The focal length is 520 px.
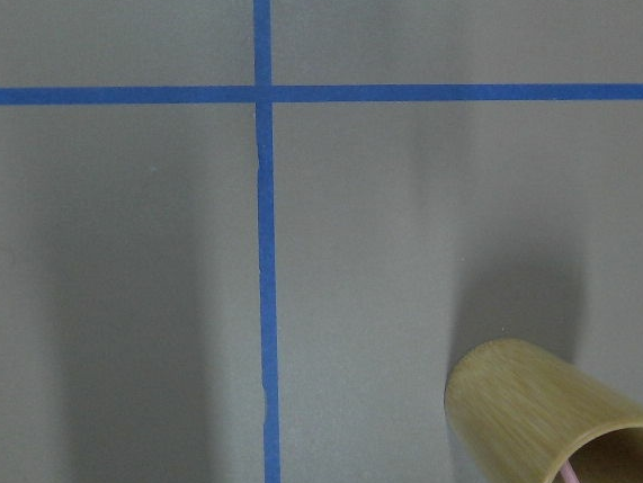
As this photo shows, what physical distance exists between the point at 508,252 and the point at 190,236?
197 millimetres

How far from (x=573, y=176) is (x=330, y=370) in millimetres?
195

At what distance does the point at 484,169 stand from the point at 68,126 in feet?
0.826

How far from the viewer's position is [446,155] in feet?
1.046

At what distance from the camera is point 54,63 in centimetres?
30.8

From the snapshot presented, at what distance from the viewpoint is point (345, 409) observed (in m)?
0.329

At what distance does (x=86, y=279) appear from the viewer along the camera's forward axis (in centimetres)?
31.8

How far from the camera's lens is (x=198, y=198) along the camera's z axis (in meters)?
0.316

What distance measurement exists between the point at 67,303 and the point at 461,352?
0.805 feet

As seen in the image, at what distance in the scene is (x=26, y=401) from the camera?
0.323 m

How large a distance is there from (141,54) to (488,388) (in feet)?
0.900

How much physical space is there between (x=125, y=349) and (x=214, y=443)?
80mm

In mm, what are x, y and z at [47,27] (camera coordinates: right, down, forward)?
(-159, -125, 306)

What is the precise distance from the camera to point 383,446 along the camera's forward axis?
331 millimetres

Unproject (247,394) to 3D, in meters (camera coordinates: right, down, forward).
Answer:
(-0.046, 0.096, 0.326)

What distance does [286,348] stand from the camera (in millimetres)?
325

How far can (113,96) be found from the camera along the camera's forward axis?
0.310 m

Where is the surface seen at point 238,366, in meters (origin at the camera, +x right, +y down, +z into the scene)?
(-0.052, 0.078, 0.325)
